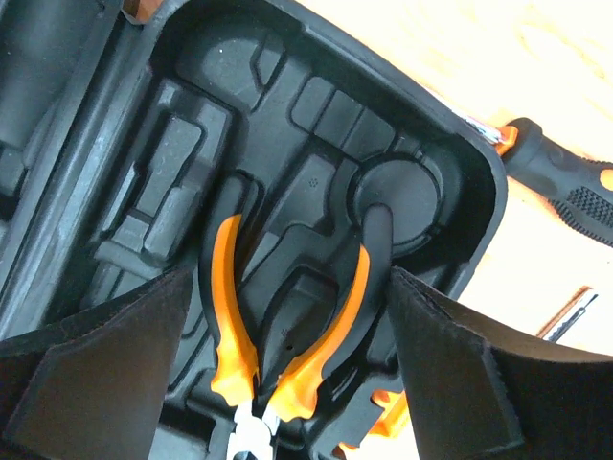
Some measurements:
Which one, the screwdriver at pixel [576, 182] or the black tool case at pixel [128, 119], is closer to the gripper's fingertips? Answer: black tool case
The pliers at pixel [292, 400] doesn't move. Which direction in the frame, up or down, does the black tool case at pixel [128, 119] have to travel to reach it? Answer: down
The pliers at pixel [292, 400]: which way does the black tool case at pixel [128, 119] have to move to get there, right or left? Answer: right
